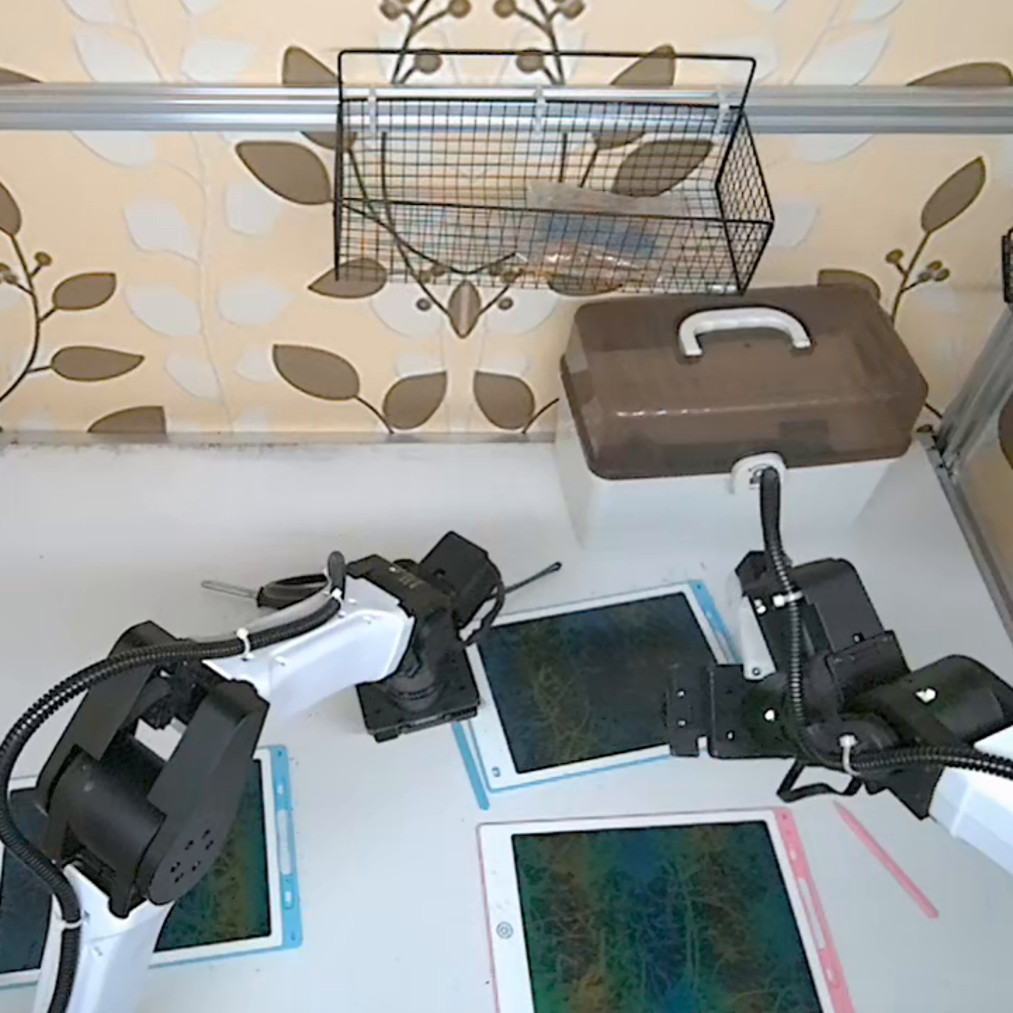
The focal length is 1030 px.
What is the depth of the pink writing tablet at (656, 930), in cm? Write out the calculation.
Real span ≈ 29.1 cm
Edges: (484, 939), (828, 920)
Span in the image = √((828 - 484)² + (939 - 920)²) = 345 px
Distance = focal length × real span / span in the image = 1030 × 29.1 / 345 = 86.9 cm
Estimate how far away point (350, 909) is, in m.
0.886
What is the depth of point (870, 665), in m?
0.615
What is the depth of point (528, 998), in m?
0.837
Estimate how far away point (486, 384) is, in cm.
121.4
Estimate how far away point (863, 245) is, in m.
1.064
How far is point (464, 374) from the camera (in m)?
1.199
